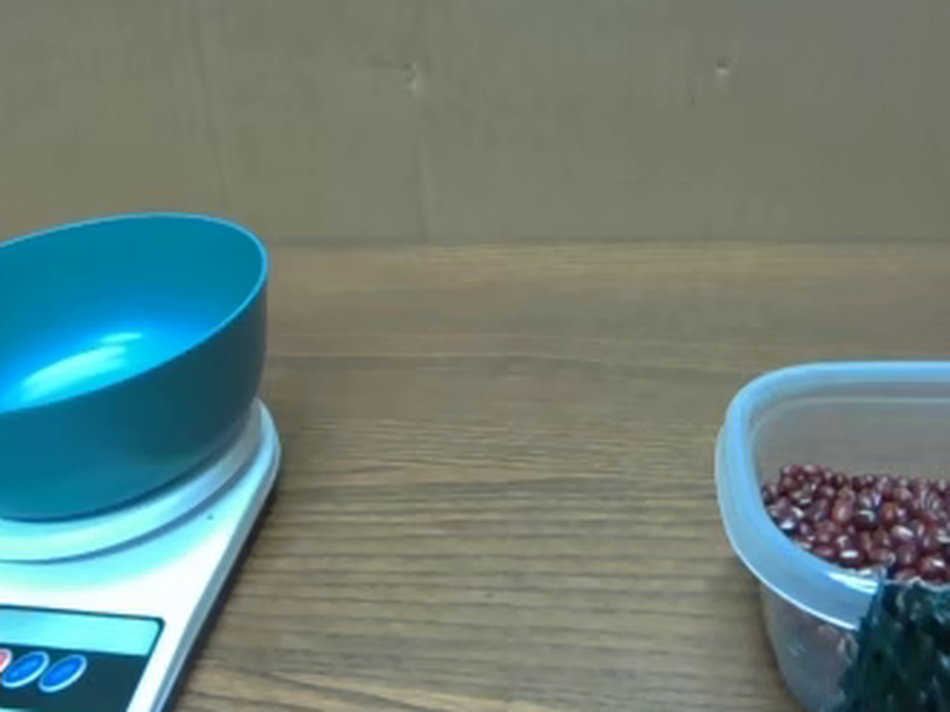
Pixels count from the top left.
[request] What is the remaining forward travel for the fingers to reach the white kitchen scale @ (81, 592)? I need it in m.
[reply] 0.188 m
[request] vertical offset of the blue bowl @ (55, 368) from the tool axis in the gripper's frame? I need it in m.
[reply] 0.145 m down
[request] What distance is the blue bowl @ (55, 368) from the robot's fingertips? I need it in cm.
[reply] 38.2 cm
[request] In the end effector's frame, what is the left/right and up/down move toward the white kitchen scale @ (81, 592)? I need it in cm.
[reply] 12.0 cm left and 16.9 cm down
